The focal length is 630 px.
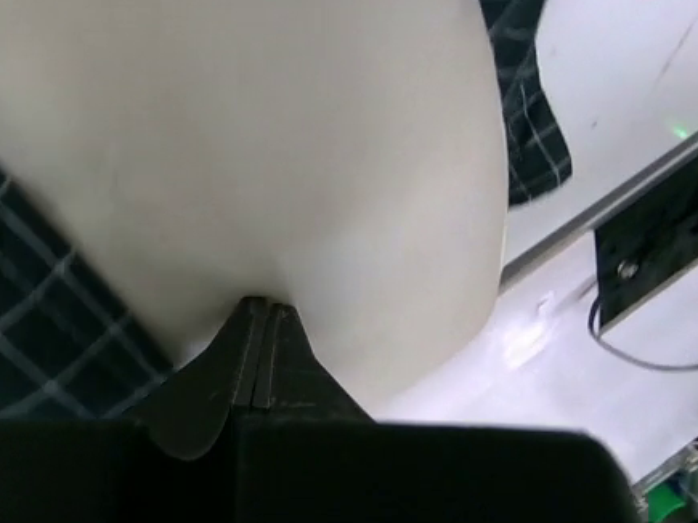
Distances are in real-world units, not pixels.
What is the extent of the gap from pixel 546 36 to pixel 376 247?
17.2cm

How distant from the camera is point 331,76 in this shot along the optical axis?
0.139 metres

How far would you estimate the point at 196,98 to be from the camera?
0.131 meters

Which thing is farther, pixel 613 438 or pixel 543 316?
pixel 613 438

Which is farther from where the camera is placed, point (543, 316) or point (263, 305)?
point (543, 316)

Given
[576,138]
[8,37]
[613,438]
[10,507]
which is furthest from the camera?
[613,438]

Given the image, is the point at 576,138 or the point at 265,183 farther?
the point at 576,138

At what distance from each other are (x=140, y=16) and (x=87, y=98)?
2.1cm

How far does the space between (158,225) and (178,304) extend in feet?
0.077

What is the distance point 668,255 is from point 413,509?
1.497ft

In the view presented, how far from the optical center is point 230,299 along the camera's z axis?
16.0 centimetres

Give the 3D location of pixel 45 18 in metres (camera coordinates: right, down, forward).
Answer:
(-0.061, -0.049, 0.119)

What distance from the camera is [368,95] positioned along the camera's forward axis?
14.5 centimetres

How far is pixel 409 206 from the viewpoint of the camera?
0.545 feet

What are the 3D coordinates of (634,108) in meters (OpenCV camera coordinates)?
(0.153, -0.083, 0.351)

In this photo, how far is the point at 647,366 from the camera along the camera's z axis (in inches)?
21.83

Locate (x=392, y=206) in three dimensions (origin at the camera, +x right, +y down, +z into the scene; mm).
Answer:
(11, -14, 163)

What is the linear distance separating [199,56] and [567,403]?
469mm

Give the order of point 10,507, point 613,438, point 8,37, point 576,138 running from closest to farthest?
1. point 10,507
2. point 8,37
3. point 576,138
4. point 613,438

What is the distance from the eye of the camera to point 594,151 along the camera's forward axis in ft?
1.164

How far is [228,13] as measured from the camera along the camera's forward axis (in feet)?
0.410

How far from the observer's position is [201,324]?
16.3 cm

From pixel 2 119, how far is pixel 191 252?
0.170ft
